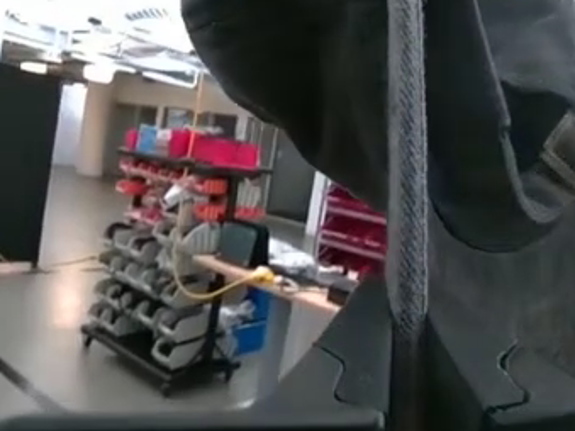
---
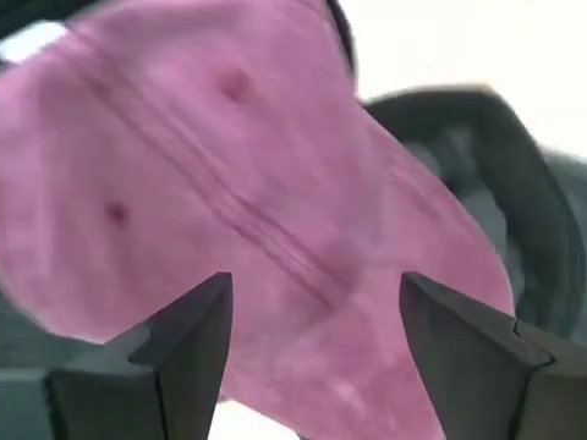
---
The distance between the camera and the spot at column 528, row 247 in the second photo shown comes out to 0.2 meters.
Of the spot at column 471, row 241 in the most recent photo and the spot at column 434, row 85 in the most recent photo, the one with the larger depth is the spot at column 434, row 85 in the most recent photo.
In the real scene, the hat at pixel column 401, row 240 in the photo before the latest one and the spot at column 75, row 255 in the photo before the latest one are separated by 5.4 meters, point to point.
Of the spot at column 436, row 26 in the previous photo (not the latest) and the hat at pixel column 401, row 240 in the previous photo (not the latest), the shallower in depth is the hat at pixel column 401, row 240 in the previous photo (not the latest).
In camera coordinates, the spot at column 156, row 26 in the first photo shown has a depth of 5.7 meters.
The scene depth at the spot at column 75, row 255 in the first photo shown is 5.2 meters.
